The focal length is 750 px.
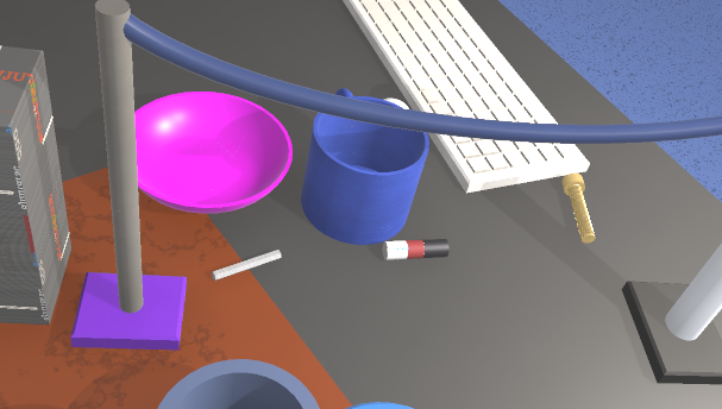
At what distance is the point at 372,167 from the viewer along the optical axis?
0.640 meters

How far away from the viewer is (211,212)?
1.805 feet

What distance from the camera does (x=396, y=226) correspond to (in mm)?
591

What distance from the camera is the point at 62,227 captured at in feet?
1.652

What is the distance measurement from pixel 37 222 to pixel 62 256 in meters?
0.076

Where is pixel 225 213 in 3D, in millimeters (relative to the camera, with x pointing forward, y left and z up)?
(586, 104, -7)

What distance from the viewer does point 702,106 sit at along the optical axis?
226.4 centimetres

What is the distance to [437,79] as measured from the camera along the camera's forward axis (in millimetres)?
727

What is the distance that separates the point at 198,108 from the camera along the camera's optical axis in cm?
62.8

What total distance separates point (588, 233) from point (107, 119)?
401 mm

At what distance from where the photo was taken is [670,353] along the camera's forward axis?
0.544 metres

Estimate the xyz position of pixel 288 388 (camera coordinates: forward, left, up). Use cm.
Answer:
(43.8, 4.1, -10.5)

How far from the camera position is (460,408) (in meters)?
0.503

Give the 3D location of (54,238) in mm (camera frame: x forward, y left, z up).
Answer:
(484, 193, -21)
